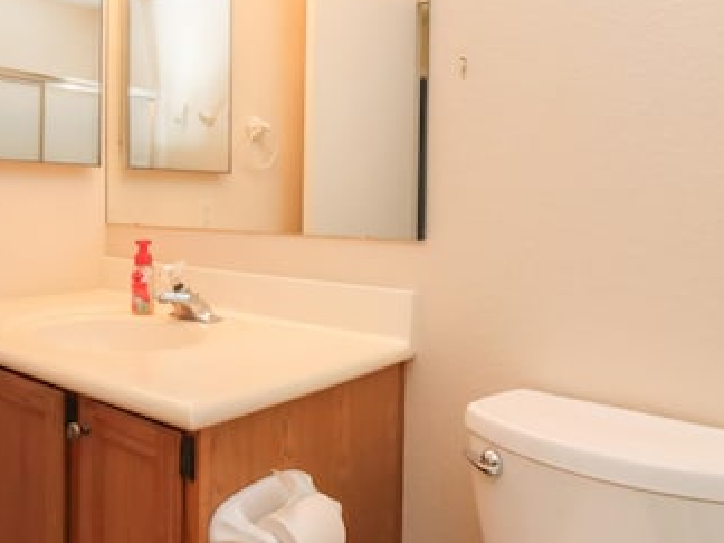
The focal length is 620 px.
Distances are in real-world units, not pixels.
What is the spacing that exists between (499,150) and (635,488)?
0.59 metres

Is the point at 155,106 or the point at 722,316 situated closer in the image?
the point at 722,316

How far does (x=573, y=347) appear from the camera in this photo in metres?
1.08

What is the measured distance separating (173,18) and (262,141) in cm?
50

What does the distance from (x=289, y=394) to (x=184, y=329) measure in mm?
566

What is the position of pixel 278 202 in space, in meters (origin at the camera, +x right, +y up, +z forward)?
(-0.20, 0.16, 1.44)

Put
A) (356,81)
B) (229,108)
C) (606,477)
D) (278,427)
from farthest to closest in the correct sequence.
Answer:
(229,108), (356,81), (278,427), (606,477)

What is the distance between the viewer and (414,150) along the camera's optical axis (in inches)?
48.3

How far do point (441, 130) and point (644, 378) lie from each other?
56 cm

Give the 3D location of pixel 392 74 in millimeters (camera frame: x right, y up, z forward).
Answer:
(59, 400, 1244)

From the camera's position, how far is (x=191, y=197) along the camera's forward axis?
1.63 meters

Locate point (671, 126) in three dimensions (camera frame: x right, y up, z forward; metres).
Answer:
(0.47, 0.23, 0.96)

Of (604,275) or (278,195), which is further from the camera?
(278,195)

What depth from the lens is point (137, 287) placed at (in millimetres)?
1502

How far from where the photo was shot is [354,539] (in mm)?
1163

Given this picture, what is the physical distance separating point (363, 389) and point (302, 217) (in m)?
0.44

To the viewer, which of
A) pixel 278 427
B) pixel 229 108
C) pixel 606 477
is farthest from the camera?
pixel 229 108

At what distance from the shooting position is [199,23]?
159cm

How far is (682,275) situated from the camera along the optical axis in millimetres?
974

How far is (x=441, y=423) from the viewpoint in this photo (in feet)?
4.06

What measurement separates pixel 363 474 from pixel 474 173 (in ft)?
1.95

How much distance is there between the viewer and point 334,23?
131 cm

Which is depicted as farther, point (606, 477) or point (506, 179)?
point (506, 179)
